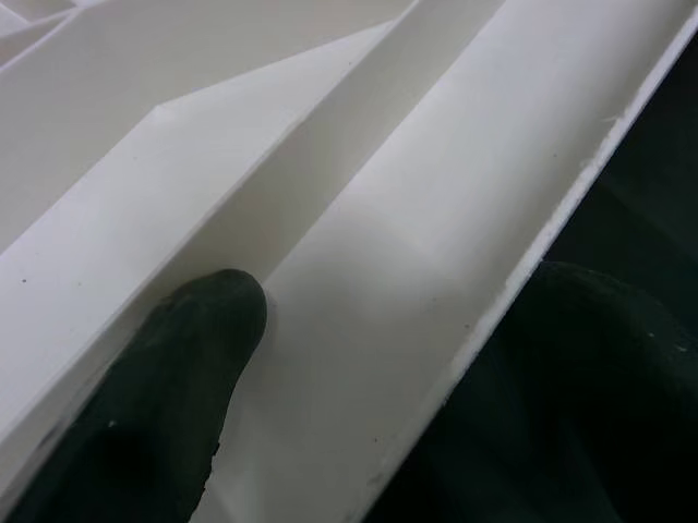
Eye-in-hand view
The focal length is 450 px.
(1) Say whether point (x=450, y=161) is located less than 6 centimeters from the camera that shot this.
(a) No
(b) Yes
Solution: (a) No
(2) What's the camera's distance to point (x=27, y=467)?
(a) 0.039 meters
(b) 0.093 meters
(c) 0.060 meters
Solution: (c) 0.060 meters
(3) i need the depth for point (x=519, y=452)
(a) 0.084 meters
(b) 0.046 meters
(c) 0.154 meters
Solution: (a) 0.084 meters
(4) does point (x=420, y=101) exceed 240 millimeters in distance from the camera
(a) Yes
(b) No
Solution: (b) No
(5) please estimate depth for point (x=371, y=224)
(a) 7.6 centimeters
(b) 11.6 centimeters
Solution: (b) 11.6 centimeters
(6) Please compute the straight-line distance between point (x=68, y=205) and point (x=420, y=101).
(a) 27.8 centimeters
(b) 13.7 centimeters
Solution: (b) 13.7 centimeters
